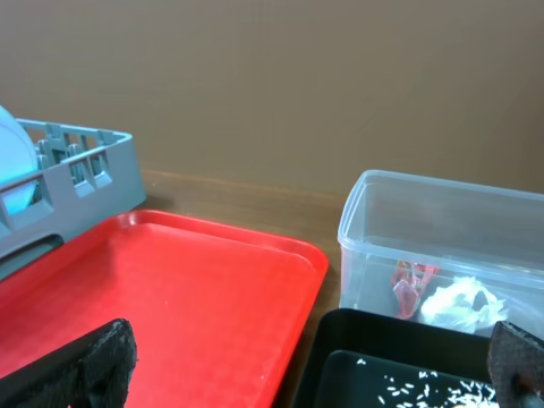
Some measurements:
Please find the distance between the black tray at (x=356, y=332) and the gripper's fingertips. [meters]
I'd put it at 0.243m.
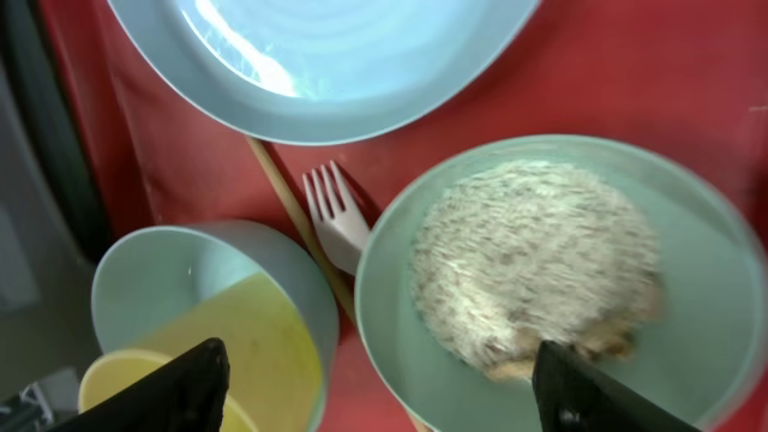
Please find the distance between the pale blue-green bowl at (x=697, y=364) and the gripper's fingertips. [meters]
I'd put it at 0.109m.
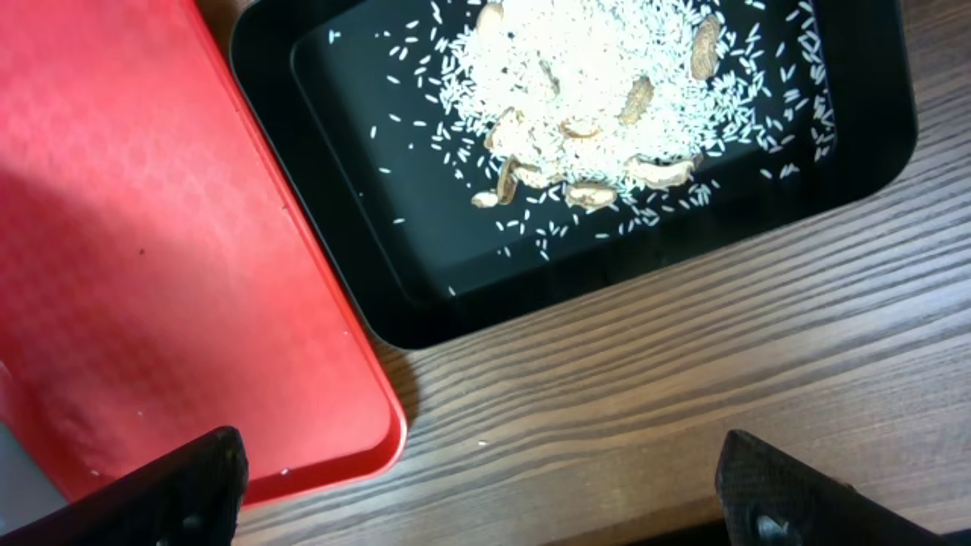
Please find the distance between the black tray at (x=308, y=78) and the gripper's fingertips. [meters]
I'd put it at 0.238m.
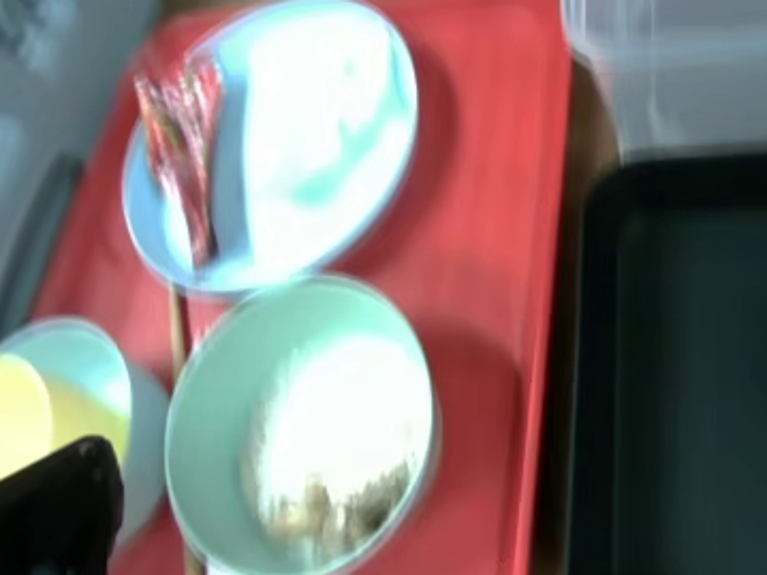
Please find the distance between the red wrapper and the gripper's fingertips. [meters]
I'd put it at 0.383m.
